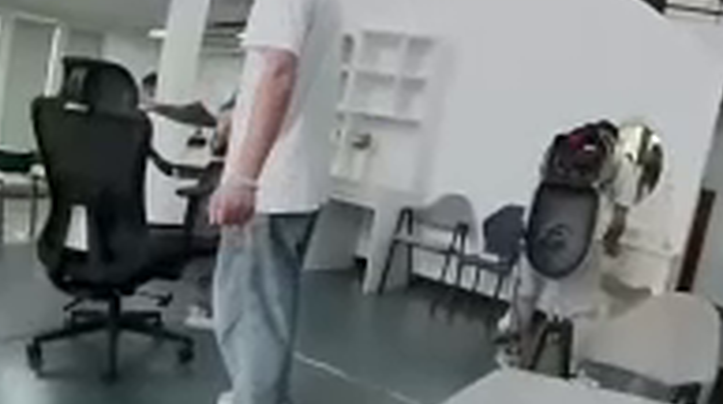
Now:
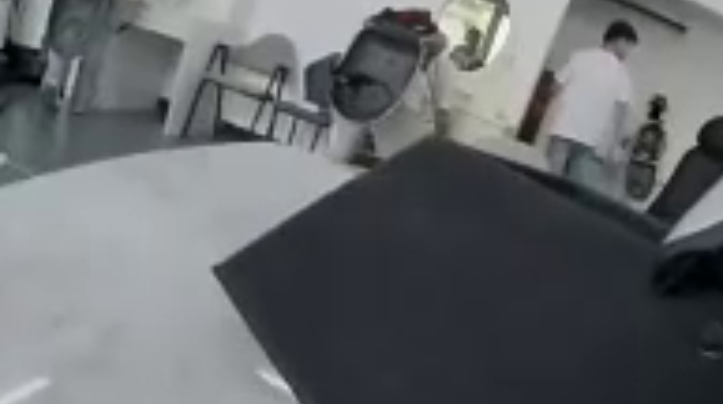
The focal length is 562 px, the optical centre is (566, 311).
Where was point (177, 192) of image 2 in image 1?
out of view
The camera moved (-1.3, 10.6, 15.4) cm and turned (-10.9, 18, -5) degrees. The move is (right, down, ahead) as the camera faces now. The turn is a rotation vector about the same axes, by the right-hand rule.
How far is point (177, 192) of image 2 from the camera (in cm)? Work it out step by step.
Same point in image 1: out of view, so can't triangulate
Depth by eye ≈ 32.2 cm
